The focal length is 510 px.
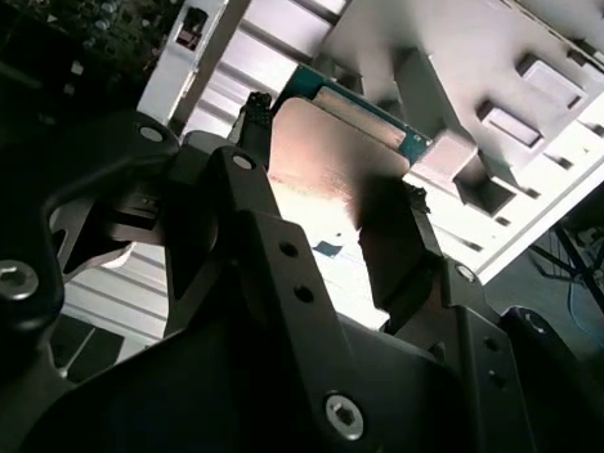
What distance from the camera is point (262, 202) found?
99mm

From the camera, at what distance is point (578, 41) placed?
392 mm

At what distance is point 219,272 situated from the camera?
3.62 inches

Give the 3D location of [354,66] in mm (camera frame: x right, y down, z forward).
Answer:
(43, -129, 408)

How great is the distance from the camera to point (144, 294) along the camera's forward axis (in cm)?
59.1

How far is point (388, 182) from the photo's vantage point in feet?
0.487

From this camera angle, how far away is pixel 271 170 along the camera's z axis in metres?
0.145

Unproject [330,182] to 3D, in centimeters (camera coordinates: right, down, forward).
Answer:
(0.8, -1.3, 14.8)

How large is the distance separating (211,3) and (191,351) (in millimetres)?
193

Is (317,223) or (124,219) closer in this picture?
(124,219)

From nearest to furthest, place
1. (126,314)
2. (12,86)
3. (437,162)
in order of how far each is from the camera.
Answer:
(437,162)
(12,86)
(126,314)

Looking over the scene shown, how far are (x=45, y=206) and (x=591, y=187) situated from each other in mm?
517

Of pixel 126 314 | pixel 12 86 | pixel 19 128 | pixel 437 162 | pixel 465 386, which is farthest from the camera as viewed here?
pixel 126 314

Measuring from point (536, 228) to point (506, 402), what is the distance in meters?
0.482

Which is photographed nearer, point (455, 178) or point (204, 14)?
point (204, 14)

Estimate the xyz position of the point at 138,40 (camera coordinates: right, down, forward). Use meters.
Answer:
(-0.125, -0.142, 0.381)

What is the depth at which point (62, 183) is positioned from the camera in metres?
0.081

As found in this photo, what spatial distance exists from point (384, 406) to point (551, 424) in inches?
1.70

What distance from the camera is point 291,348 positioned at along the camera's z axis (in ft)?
0.226

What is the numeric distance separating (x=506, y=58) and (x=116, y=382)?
1.363 ft

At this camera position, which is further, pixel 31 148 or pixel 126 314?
pixel 126 314

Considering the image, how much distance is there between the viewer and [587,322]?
1835mm

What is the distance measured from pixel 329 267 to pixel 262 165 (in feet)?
1.467
